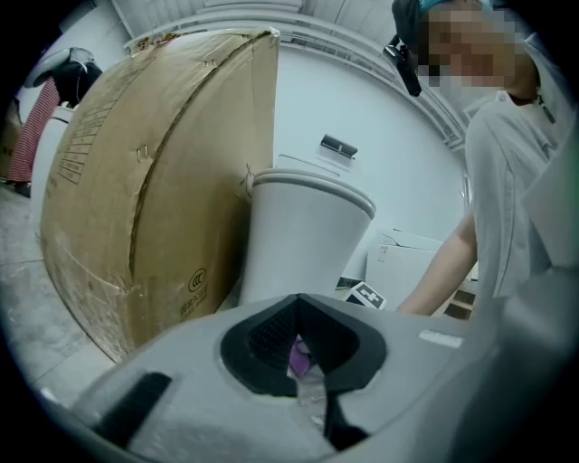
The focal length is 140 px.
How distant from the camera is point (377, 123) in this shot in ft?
3.640

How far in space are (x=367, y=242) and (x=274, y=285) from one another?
39.19 inches

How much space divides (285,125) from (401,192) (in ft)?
4.075

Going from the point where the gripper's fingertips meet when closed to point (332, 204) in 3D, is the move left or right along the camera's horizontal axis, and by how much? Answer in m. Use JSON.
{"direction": "right", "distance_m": 0.065}

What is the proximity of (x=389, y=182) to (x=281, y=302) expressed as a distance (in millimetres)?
1452

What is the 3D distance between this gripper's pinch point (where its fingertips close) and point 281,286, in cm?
20.8

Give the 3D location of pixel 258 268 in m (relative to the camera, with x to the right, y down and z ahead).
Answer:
(-0.085, 0.093, 0.312)

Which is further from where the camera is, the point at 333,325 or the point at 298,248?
the point at 298,248

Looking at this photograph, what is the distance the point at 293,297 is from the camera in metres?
0.100

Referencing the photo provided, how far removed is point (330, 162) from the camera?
1.014 meters

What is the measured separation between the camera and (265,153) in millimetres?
476

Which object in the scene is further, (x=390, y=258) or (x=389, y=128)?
(x=389, y=128)

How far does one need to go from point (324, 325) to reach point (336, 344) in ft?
0.046

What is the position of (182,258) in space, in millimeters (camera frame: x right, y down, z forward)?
(-156, 41, 158)

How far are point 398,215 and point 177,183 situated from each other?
1510 mm

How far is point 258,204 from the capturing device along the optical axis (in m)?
0.309

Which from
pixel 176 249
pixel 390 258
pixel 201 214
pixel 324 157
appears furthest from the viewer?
pixel 324 157

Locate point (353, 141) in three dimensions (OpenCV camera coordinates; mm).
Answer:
(528, -784, 1050)

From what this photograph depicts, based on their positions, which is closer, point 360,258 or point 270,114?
point 270,114

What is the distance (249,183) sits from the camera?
0.396 meters

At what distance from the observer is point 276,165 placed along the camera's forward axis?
696 mm

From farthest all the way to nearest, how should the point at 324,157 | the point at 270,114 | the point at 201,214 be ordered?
the point at 324,157 > the point at 270,114 > the point at 201,214

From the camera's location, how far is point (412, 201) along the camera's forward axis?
45.91 inches

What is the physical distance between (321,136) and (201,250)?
3.930 feet

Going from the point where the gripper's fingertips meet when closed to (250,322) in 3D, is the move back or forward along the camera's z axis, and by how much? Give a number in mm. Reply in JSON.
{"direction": "back", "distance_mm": 44}

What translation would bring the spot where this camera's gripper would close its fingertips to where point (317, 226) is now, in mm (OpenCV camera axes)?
(39, -58, 160)

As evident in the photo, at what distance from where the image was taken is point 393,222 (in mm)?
1111
